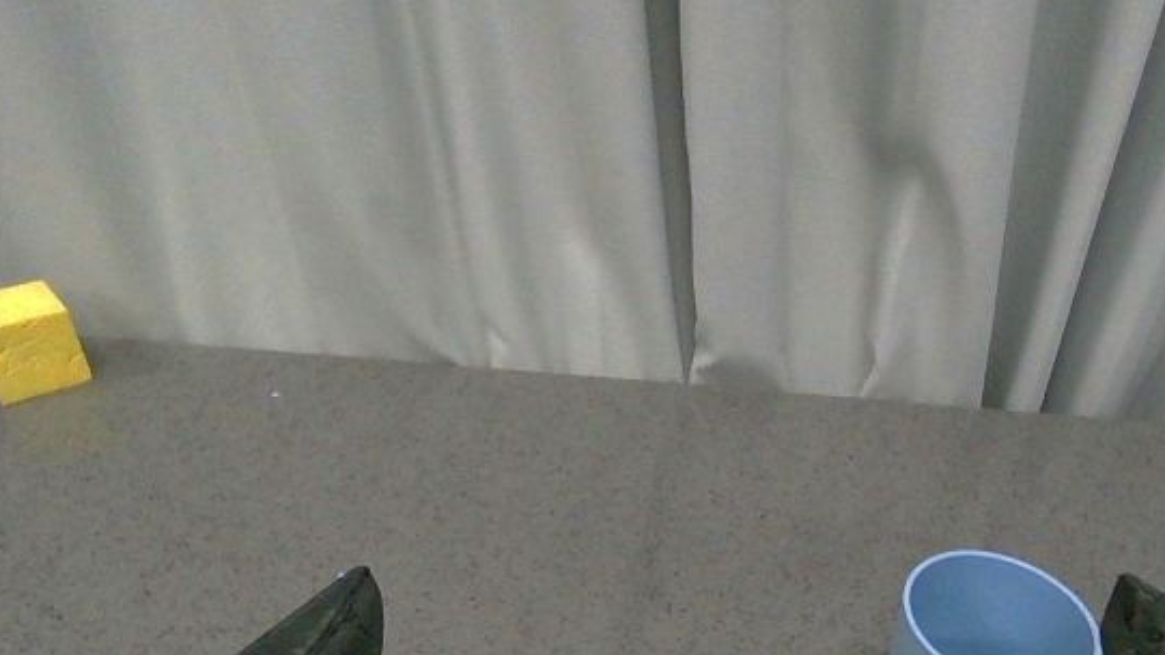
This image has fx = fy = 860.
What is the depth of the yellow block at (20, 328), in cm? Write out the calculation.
Physical span: about 8.3 cm
Edges: (4, 287), (45, 394)
Span in pixels = sqrt((45 - 4)^2 + (394 - 287)^2) = 115 px
Distance = focal length * physical span / span in pixels = 860 * 8.3 / 115 = 62.1 cm
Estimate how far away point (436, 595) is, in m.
0.478
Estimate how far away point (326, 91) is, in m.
0.572
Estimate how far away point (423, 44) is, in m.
0.555
